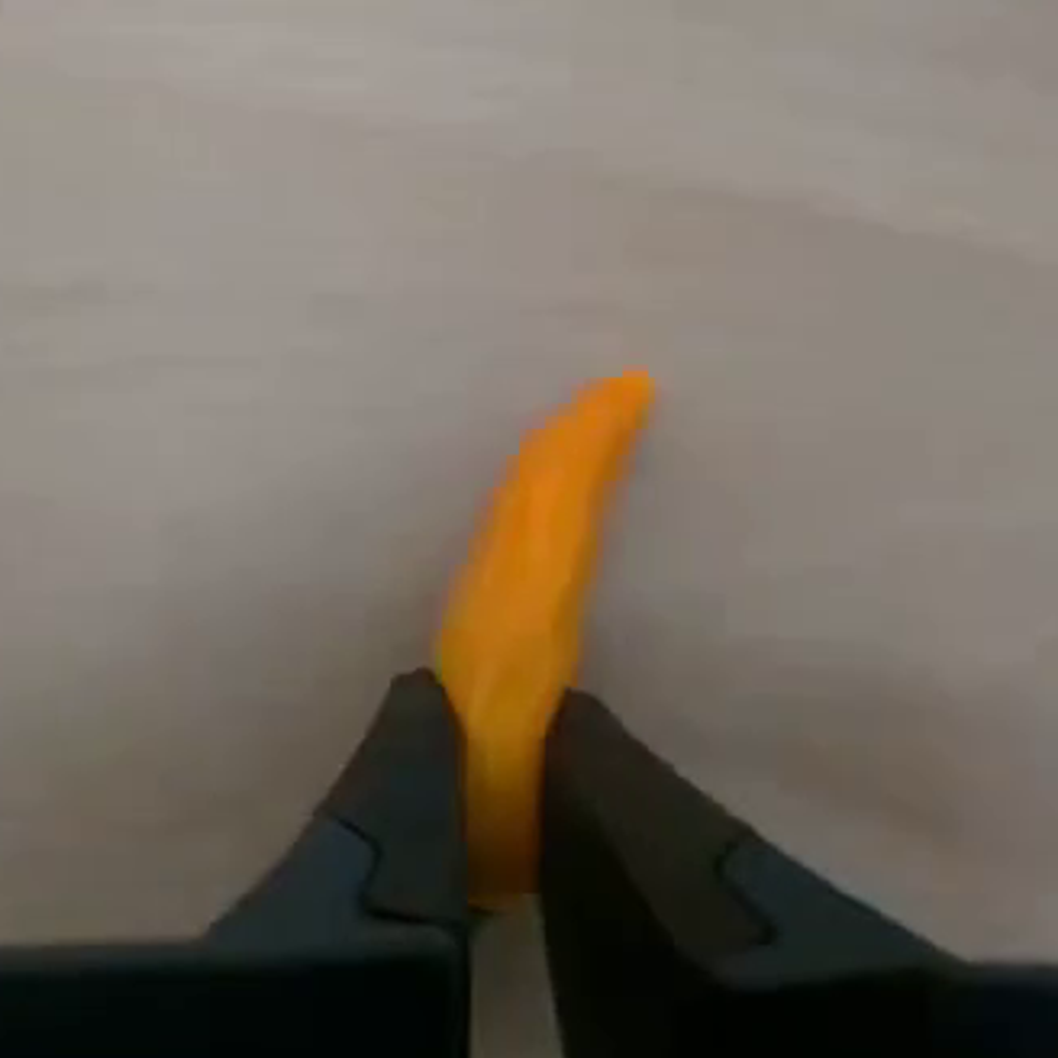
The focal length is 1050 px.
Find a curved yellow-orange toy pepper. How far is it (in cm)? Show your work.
Location: (520, 591)
Edge pixels: (447, 611), (579, 643)
Apparent size = sqrt((579 - 447)^2 + (643 - 611)^2) = 136 px
Physical size ≈ 1.2 cm
Distance from the camera = focal length * physical size / apparent size = 1050 * 1.2 / 136 = 9.3 cm
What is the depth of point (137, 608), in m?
0.107
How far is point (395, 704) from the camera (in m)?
0.101
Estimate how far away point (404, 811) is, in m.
0.076
